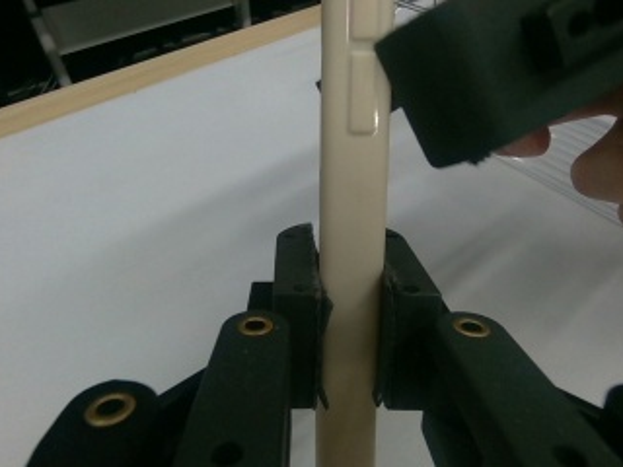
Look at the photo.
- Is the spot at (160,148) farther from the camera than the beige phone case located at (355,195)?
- yes
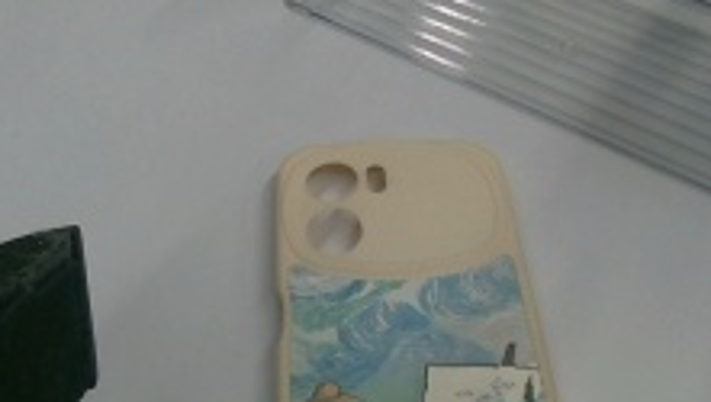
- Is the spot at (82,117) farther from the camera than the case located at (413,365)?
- yes
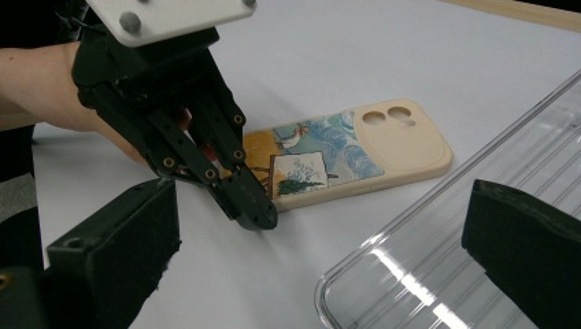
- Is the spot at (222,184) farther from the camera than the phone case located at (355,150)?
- no
